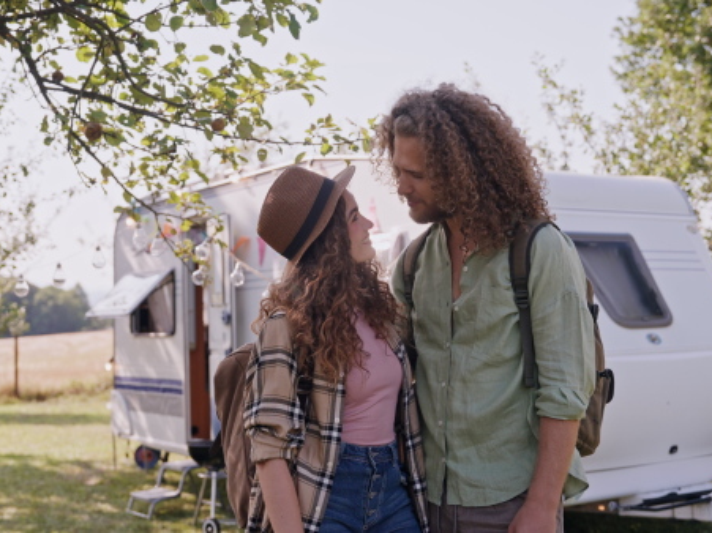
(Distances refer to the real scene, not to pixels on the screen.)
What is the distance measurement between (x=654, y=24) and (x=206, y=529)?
35.5ft

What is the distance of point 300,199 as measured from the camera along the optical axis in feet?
7.91

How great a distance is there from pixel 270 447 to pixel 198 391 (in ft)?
21.7

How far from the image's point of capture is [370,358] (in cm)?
238

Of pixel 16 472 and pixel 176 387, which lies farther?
pixel 16 472

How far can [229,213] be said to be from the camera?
763 centimetres

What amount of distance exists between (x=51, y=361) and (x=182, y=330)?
1477cm

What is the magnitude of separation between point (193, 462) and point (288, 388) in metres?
6.43

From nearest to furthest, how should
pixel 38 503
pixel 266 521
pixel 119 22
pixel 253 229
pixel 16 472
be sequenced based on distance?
1. pixel 266 521
2. pixel 119 22
3. pixel 253 229
4. pixel 38 503
5. pixel 16 472

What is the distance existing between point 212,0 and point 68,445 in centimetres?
1016

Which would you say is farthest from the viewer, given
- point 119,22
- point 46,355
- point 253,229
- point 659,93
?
point 46,355

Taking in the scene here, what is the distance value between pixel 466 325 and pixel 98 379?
61.8ft

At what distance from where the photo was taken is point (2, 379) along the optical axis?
20186 mm

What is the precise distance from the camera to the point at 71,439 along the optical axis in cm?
1327

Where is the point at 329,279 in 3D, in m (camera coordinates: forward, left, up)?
(2.38, 0.06, -0.03)

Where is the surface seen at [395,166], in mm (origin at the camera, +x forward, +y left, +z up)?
(2423, -92, 234)

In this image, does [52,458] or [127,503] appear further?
[52,458]

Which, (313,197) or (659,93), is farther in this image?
(659,93)

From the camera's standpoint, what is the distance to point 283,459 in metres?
2.26

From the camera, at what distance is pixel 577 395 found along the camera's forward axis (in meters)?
2.22

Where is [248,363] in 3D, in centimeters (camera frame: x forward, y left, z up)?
(237, 25, -22)

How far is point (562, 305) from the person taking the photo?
2246 mm

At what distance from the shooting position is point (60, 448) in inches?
489
